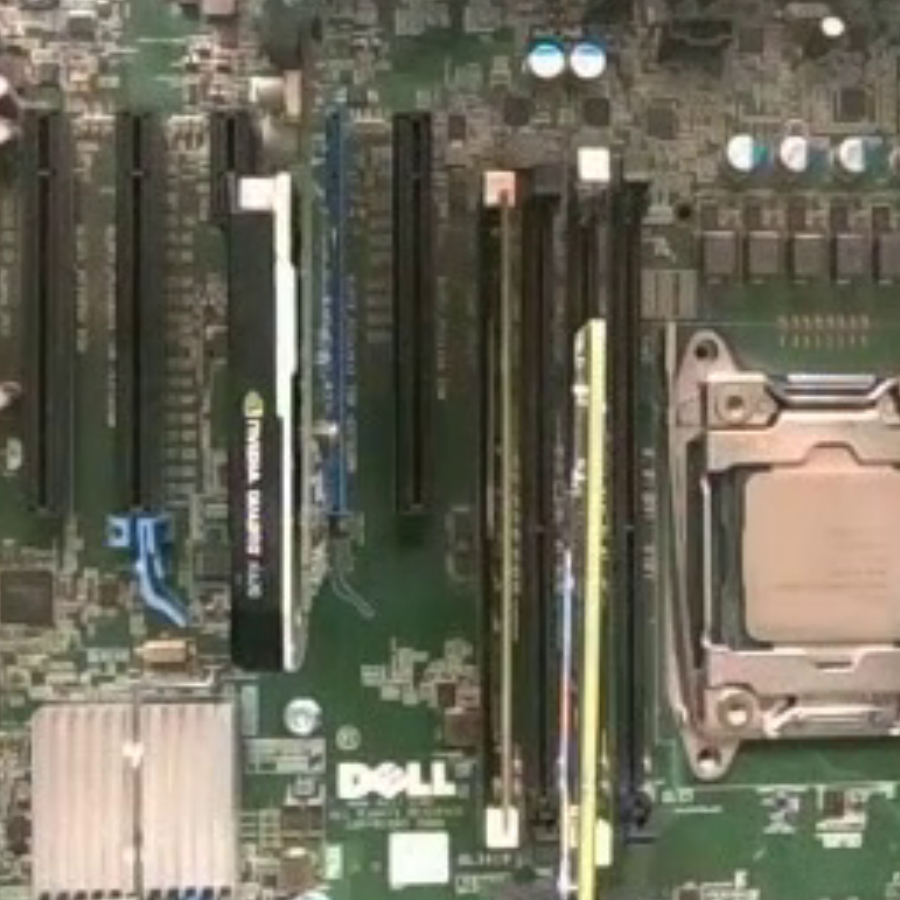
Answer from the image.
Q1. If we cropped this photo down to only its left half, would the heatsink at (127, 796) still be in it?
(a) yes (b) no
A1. (a) yes

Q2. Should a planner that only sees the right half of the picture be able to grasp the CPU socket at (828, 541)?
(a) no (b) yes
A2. (b) yes

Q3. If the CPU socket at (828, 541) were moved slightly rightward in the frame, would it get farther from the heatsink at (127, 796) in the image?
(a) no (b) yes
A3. (b) yes

